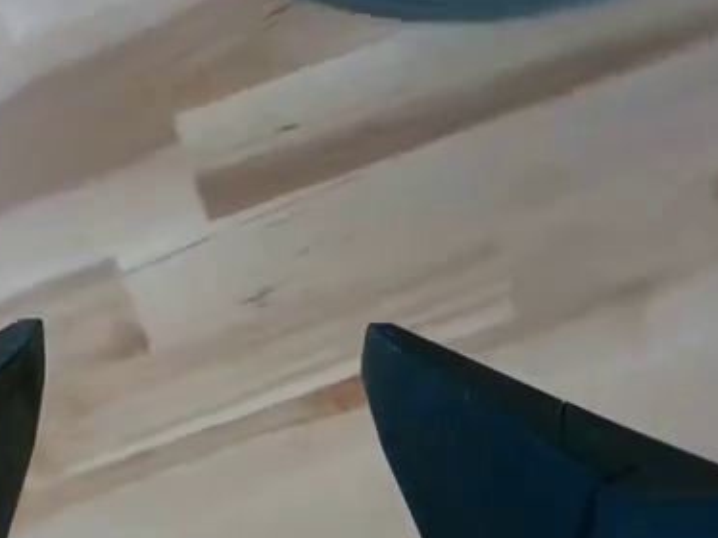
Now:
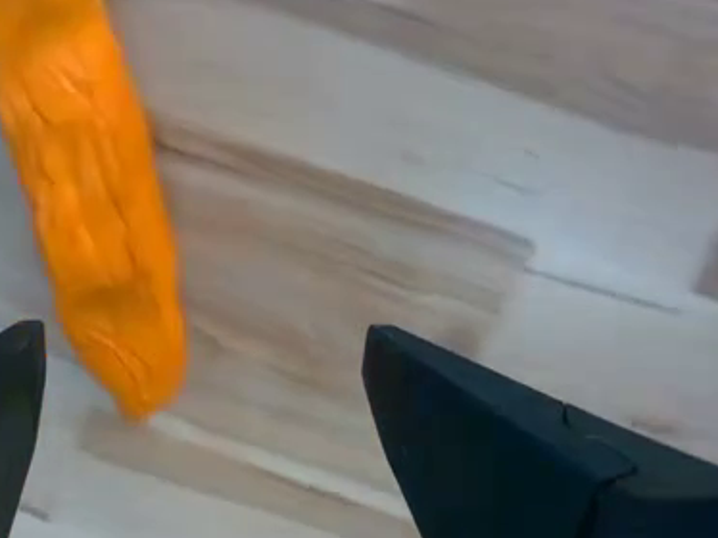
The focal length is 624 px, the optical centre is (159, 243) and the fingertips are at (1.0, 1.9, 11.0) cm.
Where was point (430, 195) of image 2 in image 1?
[42, 279]
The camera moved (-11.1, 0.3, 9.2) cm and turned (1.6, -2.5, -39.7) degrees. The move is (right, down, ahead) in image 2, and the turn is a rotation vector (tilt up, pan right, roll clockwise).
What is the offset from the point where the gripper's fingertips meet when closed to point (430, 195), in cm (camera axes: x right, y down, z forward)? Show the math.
Match in image 1: (42, 279)
Lens distortion: small
With the camera's turn undone = (42, 279) rotated by (-1.6, 2.5, 39.7) degrees = (66, 221)
Shift in x = 66 - 430 = -364 px
Pixels from centre = 66 - 159 = -93 px
Depth = (focal length * move right - pixels from centre * move ahead) / shift = (624 * (-11.1) - (-93) * 9.2) / (-364) = (-6926.4 - (-855.6)) / (-364) = -6070.8 / (-364) = 16.7 cm
Right of the camera = (x - centre x) * depth / focal length = (430 - 159) * 16.7 / 624 = 7.3 cm
Down from the camera = (y - centre y) * depth / focal length = (195 - 243) * 16.7 / 624 = -1.3 cm
Offset = (right, down, depth) - fingertips = (7.3, -1.3, 16.7) - (1.0, 1.9, 11.0) = (6.3, -3.2, 5.7) cm
Between the fingers? no
